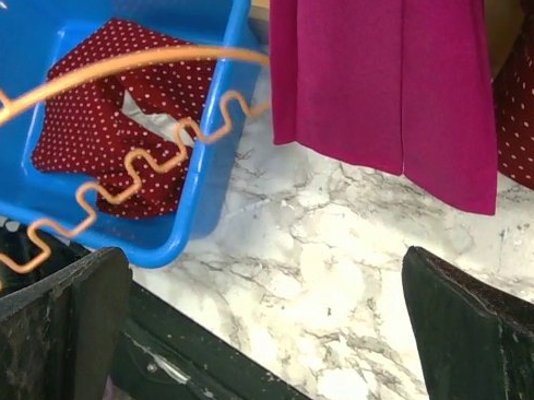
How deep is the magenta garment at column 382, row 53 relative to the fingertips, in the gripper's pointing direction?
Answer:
The approach-axis offset between the TCP and the magenta garment at column 382, row 53 is 11.4 cm.
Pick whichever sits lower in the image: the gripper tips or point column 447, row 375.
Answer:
Point column 447, row 375 is lower in the image.
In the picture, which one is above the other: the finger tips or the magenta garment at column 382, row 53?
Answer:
The magenta garment at column 382, row 53 appears above the finger tips in the picture.
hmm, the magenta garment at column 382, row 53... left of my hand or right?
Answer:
To center on the magenta garment at column 382, row 53, the arm must translate right.
